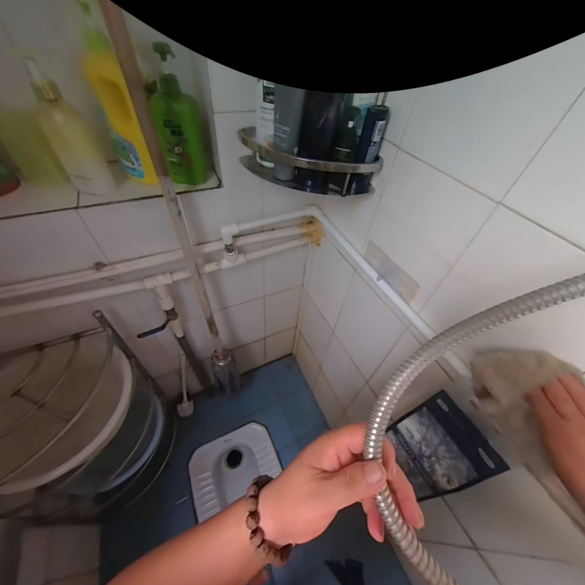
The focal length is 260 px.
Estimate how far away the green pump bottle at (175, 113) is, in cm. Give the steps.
Edge pixels: (157, 41), (193, 185)
True span ~ 30.7 cm
Span in pixels = sqrt((193 - 157)**2 + (185 - 41)**2) = 148 px
Depth = focal length * true span / span in pixels = 260 * 30.7 / 148 = 53.9 cm
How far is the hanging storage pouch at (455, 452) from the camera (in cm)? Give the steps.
Edge pixels: (414, 407), (468, 488)
True span ~ 18.9 cm
Span in pixels = sqrt((468 - 414)**2 + (488 - 407)**2) = 97 px
Depth = focal length * true span / span in pixels = 260 * 18.9 / 97 = 50.7 cm
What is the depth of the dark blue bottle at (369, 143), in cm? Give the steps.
Edge pixels: (377, 104), (357, 189)
True span ~ 16.5 cm
Span in pixels = sqrt((377 - 357)**2 + (189 - 104)**2) = 87 px
Depth = focal length * true span / span in pixels = 260 * 16.5 / 87 = 49.3 cm
